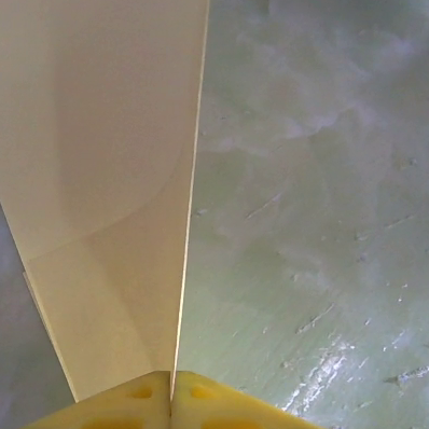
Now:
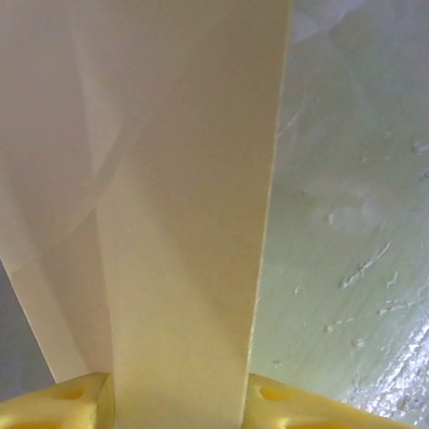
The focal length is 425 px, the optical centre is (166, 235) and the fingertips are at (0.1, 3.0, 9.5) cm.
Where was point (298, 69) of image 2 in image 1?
[284, 159]
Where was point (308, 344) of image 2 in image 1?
[268, 375]
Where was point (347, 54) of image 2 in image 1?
[319, 157]
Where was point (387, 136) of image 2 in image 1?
[339, 224]
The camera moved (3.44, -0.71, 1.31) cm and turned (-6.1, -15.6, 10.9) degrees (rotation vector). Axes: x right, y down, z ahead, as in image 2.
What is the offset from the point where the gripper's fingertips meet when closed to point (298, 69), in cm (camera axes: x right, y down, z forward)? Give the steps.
Same point in image 1: (284, 159)
Lens distortion: small
With the camera's turn undone = (284, 159) rotated by (6.1, 15.6, -10.9) degrees = (403, 62)
Disparity in x = 403 - 298 = 105 px
Pixels from centre = 403 - 166 = 237 px
Depth = (focal length * move right - pixels from centre * move ahead) / disparity = (425 * 3.44 - 237 * 1.31) / 105 = (1462 - 310.47) / 105 = 1151.53 / 105 = 11.0 cm
Right of the camera = (x - centre x) * depth / focal length = (298 - 166) * 11.0 / 425 = 3.4 cm
Down from the camera = (y - centre y) * depth / focal length = (69 - 235) * 11.0 / 425 = -4.3 cm
Offset = (right, down, depth) - fingertips = (3.4, -4.3, 11.0) - (0.1, 3.0, 9.5) = (3.3, -7.3, 1.5) cm
If I closed now, would that point be between the fingertips? no
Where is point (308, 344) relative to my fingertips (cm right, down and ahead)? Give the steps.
Same point in image 1: (268, 375)
Lens distortion: small
With the camera's turn undone = (268, 375) rotated by (6.1, 15.6, -10.9) degrees = (421, 305)
Disparity in x = 421 - 308 = 113 px
Pixels from centre = 421 - 166 = 255 px
Depth = (focal length * move right - pixels from centre * move ahead) / disparity = (425 * 3.44 - 255 * 1.31) / 113 = (1462 - 334.05) / 113 = 1127.95 / 113 = 10.0 cm
Right of the camera = (x - centre x) * depth / focal length = (308 - 166) * 10.0 / 425 = 3.3 cm
Down from the camera = (y - centre y) * depth / focal length = (344 - 235) * 10.0 / 425 = 2.6 cm
Offset = (right, down, depth) - fingertips = (3.3, 2.6, 10.0) - (0.1, 3.0, 9.5) = (3.2, -0.4, 0.5) cm
If I closed now, would that point be between the fingertips? maybe
